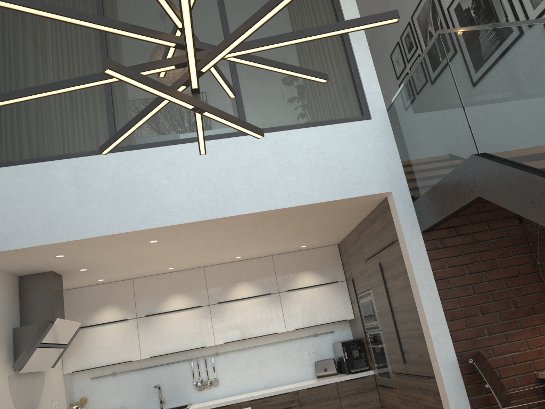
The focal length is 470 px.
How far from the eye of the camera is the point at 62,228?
3733mm

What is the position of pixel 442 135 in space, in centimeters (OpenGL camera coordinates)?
(126, 51, -351)

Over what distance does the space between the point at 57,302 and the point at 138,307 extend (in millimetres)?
1174

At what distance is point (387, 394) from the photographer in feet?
16.4

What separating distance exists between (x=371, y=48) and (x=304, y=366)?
4.90m

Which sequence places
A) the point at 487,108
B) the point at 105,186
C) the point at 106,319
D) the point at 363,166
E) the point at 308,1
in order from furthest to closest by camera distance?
the point at 106,319
the point at 308,1
the point at 363,166
the point at 105,186
the point at 487,108

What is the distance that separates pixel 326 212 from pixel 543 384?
2207 millimetres

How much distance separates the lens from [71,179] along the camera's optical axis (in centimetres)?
386

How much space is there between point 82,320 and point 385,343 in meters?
3.44

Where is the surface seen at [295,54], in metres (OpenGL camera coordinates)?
(0.21, 1.42, -4.47)

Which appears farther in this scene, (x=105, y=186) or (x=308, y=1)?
(x=308, y=1)

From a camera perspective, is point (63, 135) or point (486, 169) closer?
point (486, 169)

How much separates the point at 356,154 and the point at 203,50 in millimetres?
2945

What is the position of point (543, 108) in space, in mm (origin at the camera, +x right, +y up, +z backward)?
(1415, 500, -2468)

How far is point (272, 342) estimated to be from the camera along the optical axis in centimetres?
594

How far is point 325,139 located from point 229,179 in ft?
3.06

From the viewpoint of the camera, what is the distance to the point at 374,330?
5112 millimetres

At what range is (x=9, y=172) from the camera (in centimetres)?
383

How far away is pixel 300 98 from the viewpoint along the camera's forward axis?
4.34 m

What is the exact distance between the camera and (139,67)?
1.34 m

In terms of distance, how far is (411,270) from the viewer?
3.93m

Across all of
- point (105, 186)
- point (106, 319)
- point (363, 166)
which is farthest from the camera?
point (106, 319)

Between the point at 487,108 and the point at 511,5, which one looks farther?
the point at 511,5
